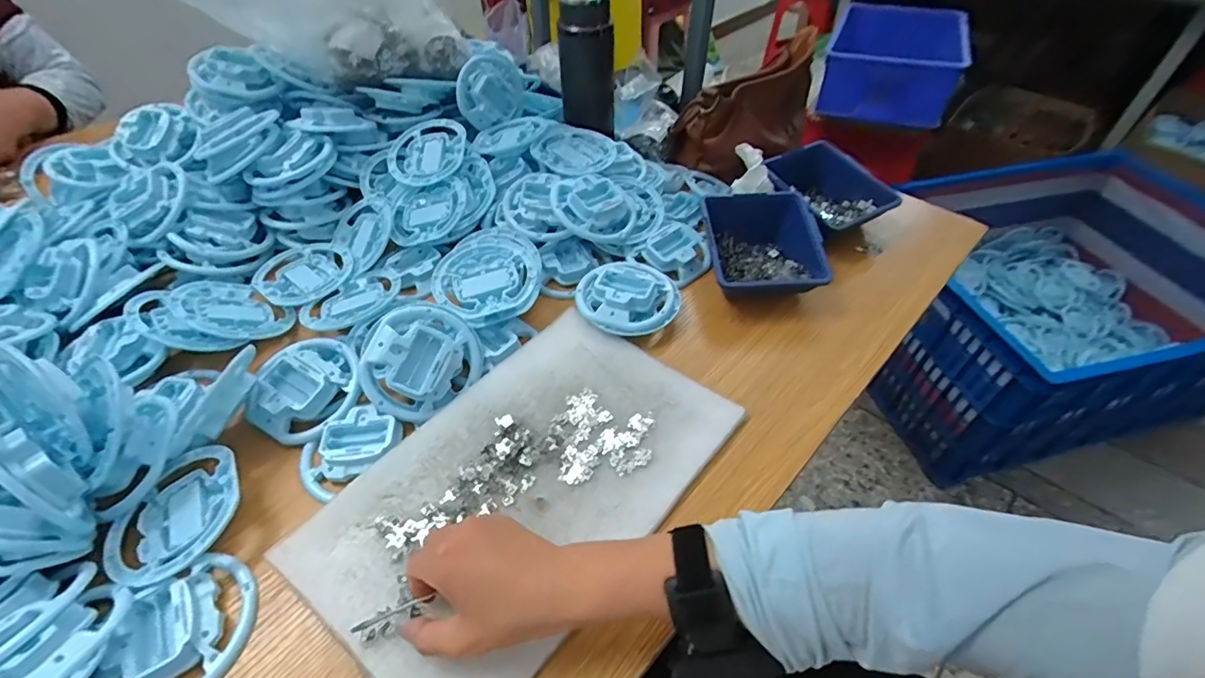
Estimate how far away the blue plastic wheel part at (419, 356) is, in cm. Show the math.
Edges: (369, 400), (466, 323)
Real size ≈ 11.4 cm
Apparent size = √((466 - 369)² + (400 - 323)²) = 124 px
Focal length ≈ 510 px
Distance from the camera = focal length · real size / apparent size = 510 · 11.4 / 124 = 46.9 cm
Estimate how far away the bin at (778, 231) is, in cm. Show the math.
Edges: (708, 243), (823, 244)
Real size ≈ 13.2 cm
Apparent size = √((823 - 708)² + (244 - 243)²) = 115 px
Distance from the camera = focal length · real size / apparent size = 510 · 13.2 / 115 = 58.5 cm
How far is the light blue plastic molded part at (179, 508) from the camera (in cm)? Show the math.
Edges: (233, 452), (108, 579)
Real size ≈ 13.8 cm
Apparent size = √((233 - 108)² + (579 - 452)²) = 178 px
Distance from the camera = focal length · real size / apparent size = 510 · 13.8 / 178 = 39.5 cm
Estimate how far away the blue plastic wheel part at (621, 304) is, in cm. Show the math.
Edges: (574, 299), (681, 299)
Real size ≈ 11.5 cm
Apparent size = 681 - 574 = 107 px
Distance from the camera = focal length · real size / apparent size = 510 · 11.5 / 107 = 54.8 cm
